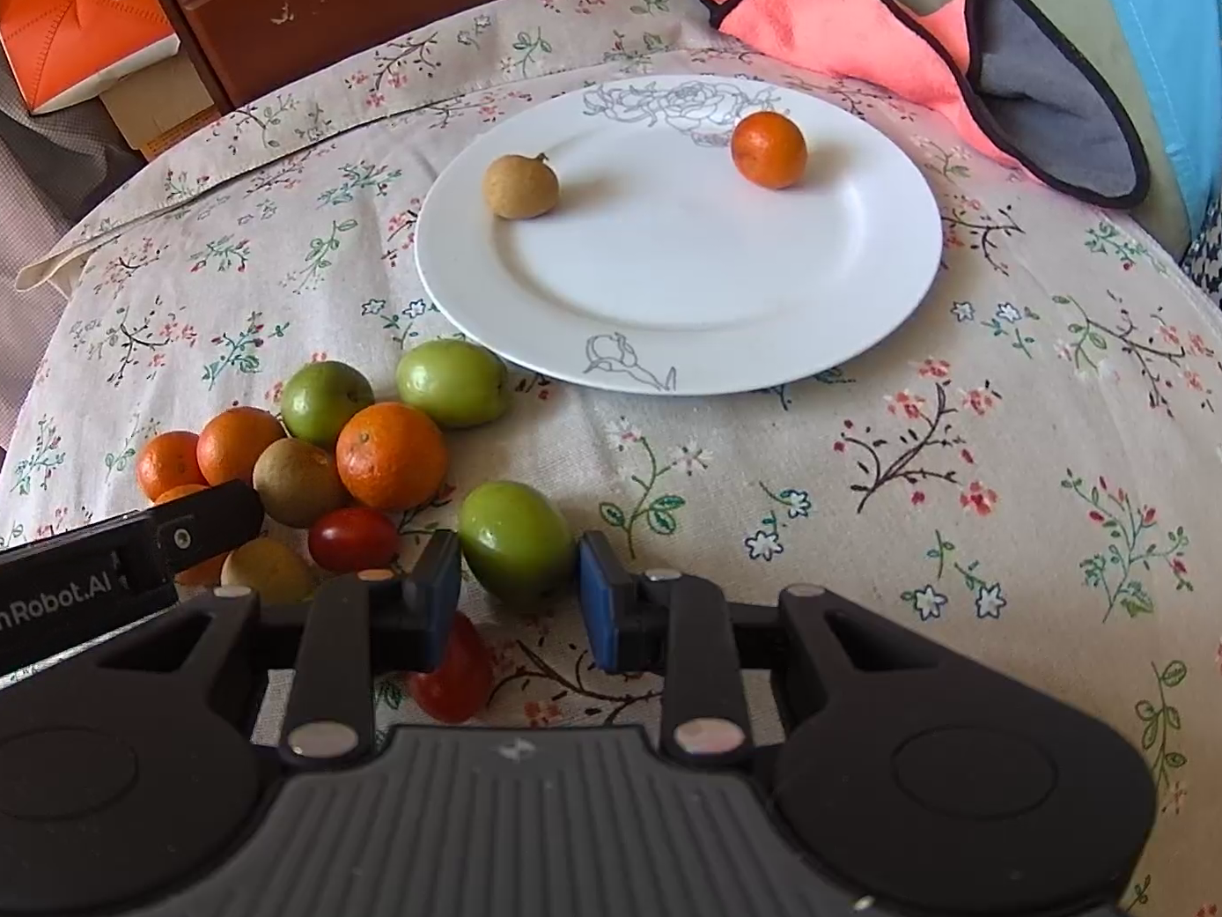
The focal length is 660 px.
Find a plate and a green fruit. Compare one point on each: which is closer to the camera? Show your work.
Plate: pixel (701, 312), depth ~ 20.9 cm
Green fruit: pixel (516, 543), depth ~ 15.2 cm
Depths: 15.2 < 20.9
Closer to the camera: green fruit
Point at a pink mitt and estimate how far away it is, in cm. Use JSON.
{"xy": [877, 30], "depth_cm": 26.5}
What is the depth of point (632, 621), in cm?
9.7
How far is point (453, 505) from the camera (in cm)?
19.0
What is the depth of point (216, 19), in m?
0.344
